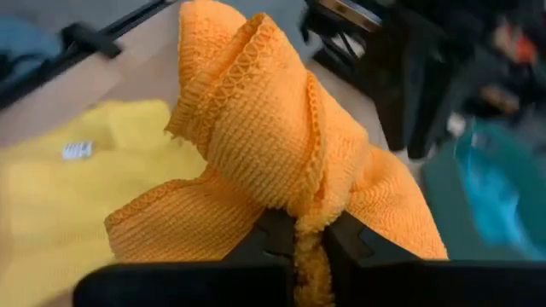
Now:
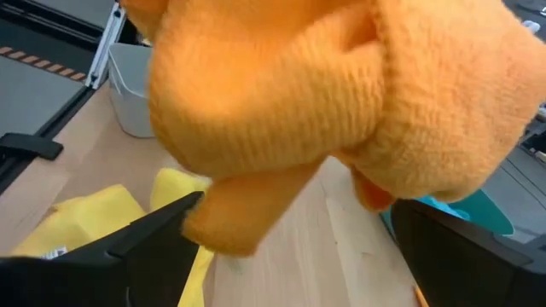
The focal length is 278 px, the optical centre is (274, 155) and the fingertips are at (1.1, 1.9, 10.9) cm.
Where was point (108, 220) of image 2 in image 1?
[138, 134]
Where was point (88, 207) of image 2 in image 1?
[123, 115]
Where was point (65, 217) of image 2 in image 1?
[100, 117]
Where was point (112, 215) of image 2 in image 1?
[143, 130]
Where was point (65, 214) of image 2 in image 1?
[101, 114]
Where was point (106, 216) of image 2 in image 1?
[137, 129]
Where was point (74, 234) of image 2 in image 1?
[105, 135]
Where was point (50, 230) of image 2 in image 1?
[84, 125]
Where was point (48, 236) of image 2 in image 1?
[81, 130]
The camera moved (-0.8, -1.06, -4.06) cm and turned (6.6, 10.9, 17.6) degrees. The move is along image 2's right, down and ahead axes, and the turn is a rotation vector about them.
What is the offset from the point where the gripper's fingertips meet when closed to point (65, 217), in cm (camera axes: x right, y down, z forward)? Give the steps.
Same point in image 1: (100, 117)
Lens distortion: small
Corrected for the turn = (100, 117) rotated by (-6.6, -10.9, -17.6) degrees = (17, 217)
Parallax in x = 17 − 65 = -48 px
Pixels from centre = 17 − 274 = -257 px
Depth = (focal length × move right − pixels from centre × move ahead) ÷ parallax = (278 × (-0.8) − (-257) × (-4.06)) ÷ (-48) = (-222.4 − 1043.42) ÷ (-48) = -1265.82 ÷ (-48) = 26.4 cm
Right of the camera ≈ -20.2 cm
Down from the camera ≈ 5.9 cm
From the fingertips = (right, down, depth) − fingertips = (-20.2, 5.9, 26.4) − (1.1, 1.9, 10.9) = (-21.3, 4.0, 15.5) cm
Between the fingers? no
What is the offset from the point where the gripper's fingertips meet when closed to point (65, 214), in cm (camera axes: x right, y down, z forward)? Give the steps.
Same point in image 1: (101, 114)
Lens distortion: small
Corrected for the turn = (101, 114) rotated by (-6.6, -10.9, -17.6) degrees = (17, 214)
Parallax in x = 17 − 65 = -48 px
Pixels from centre = 17 − 274 = -257 px
Depth = (focal length × move right − pixels from centre × move ahead) ÷ parallax = (278 × (-0.8) − (-257) × (-4.06)) ÷ (-48) = (-222.4 − 1043.42) ÷ (-48) = -1265.82 ÷ (-48) = 26.4 cm
Right of the camera ≈ -20.2 cm
Down from the camera ≈ 5.7 cm
From the fingertips = (right, down, depth) − fingertips = (-20.2, 5.7, 26.4) − (1.1, 1.9, 10.9) = (-21.3, 3.8, 15.5) cm
Between the fingers? no
